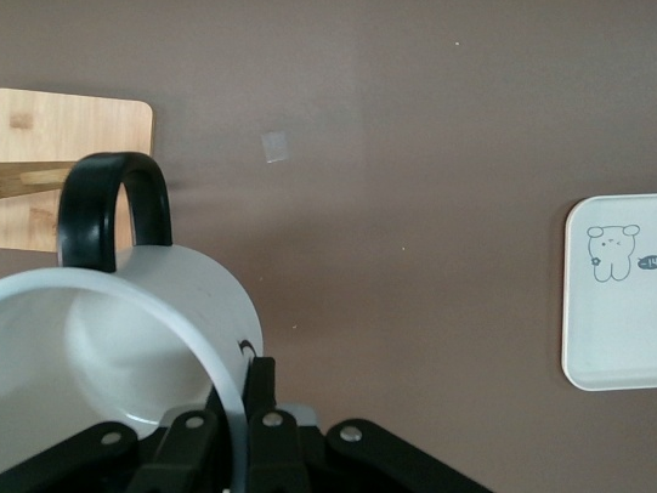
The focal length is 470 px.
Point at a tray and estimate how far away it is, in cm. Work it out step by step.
Pixel: (611, 326)
Edges: (612, 196), (612, 389)
Span in pixels = 389 - 196 = 193 px
Actual span ≈ 22.0 cm
Distance = focal length * actual span / span in pixels = 470 * 22.0 / 193 = 53.6 cm
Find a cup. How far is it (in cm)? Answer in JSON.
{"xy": [125, 335], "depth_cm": 19.5}
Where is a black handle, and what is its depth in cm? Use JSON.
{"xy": [88, 198], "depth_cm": 12.9}
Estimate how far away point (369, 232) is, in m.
0.502
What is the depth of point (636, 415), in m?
0.538
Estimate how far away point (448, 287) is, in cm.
51.2
